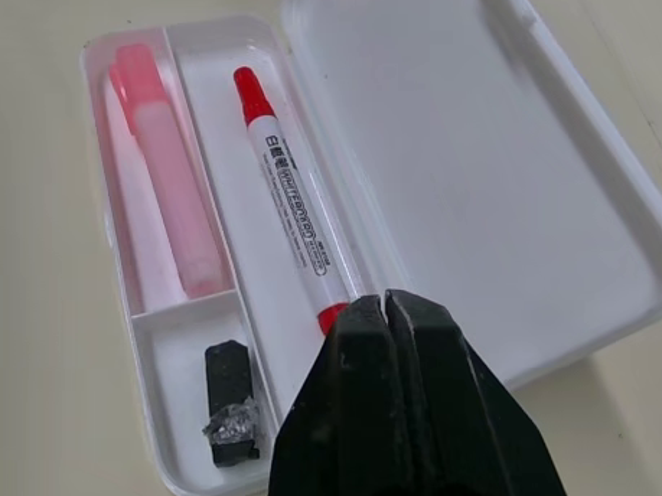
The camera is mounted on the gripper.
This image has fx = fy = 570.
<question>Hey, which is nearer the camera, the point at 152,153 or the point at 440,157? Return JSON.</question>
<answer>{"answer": "point at 440,157"}</answer>
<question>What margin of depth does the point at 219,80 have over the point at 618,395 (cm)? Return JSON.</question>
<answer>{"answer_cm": 4.3}</answer>
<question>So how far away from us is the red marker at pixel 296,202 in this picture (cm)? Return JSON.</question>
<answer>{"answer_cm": 22.6}</answer>
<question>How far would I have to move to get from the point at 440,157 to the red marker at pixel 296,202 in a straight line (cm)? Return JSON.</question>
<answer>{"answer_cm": 6.1}</answer>
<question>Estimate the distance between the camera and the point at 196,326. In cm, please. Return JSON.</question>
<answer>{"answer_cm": 21.0}</answer>
